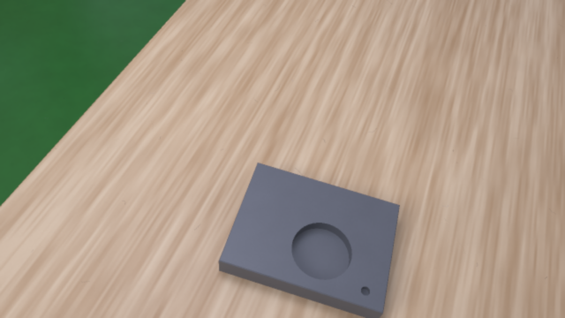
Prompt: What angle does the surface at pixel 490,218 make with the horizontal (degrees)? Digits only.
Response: 0

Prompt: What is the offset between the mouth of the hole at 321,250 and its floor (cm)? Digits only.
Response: 0.7

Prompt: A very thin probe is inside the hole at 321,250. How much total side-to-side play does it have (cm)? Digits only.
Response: 3.3

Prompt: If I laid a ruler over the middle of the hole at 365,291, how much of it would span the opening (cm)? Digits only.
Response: 0.5

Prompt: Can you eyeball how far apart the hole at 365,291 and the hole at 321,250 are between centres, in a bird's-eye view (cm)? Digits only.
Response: 3.0

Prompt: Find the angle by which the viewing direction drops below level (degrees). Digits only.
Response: 55

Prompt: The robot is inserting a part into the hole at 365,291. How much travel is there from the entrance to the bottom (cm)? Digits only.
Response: 0.3

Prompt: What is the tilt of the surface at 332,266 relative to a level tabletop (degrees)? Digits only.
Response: 0

